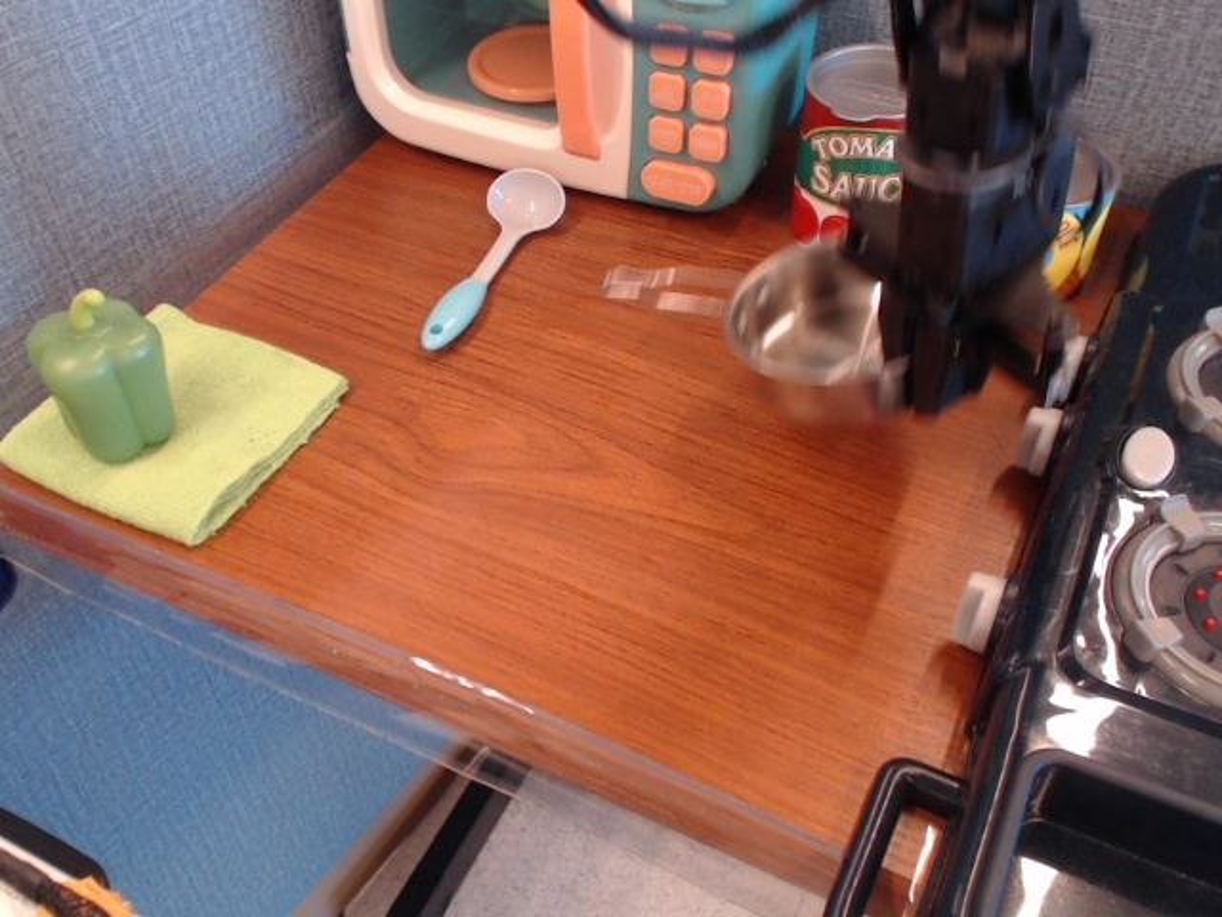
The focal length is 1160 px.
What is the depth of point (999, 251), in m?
0.374
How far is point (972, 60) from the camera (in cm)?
32.1
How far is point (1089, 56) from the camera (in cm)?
33.8
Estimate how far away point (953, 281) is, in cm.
37.3
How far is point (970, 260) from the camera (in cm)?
36.8
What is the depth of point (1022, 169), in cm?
34.3
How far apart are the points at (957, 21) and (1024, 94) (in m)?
0.032
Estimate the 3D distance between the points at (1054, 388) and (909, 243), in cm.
6.6
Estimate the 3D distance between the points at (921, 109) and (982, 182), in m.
0.028
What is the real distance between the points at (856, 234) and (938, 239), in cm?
5.8
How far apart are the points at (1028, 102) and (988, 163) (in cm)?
2.2
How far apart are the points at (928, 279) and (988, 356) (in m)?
0.034
